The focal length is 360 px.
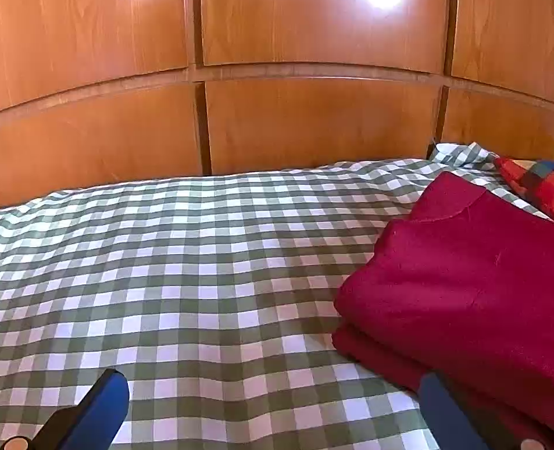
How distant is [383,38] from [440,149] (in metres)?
0.219

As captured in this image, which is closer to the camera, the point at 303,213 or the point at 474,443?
the point at 474,443

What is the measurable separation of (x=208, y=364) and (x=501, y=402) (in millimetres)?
181

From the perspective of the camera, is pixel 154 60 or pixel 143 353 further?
pixel 154 60

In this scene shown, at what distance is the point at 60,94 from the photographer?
1.415 feet

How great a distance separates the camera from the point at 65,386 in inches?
7.73

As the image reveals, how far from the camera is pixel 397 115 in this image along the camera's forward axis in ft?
1.804

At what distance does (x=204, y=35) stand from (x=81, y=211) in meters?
0.282

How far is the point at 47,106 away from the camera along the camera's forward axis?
17.08 inches

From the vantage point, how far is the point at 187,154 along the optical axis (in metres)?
0.523

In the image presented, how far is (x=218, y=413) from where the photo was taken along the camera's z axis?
18.7 centimetres

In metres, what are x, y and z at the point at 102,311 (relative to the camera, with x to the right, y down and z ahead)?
(-0.138, 0.064, 0.254)

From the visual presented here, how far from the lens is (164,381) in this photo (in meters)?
0.204

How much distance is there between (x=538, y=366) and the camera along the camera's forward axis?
134 mm

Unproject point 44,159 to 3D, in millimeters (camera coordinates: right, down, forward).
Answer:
(-356, -115, 469)

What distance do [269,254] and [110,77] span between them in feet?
1.149

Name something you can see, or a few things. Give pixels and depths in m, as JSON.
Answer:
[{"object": "green-and-white checked bedspread", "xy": [156, 292], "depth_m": 0.272}]

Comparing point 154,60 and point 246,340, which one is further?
point 154,60
